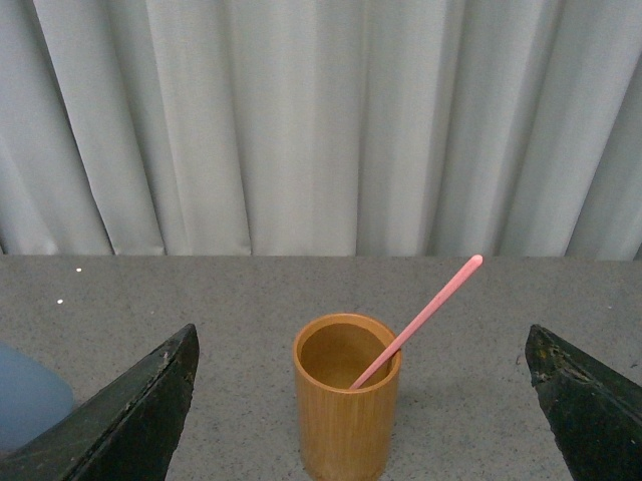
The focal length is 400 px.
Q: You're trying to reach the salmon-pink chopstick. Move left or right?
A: right
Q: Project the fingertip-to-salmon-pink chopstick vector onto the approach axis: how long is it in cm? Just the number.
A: 9.7
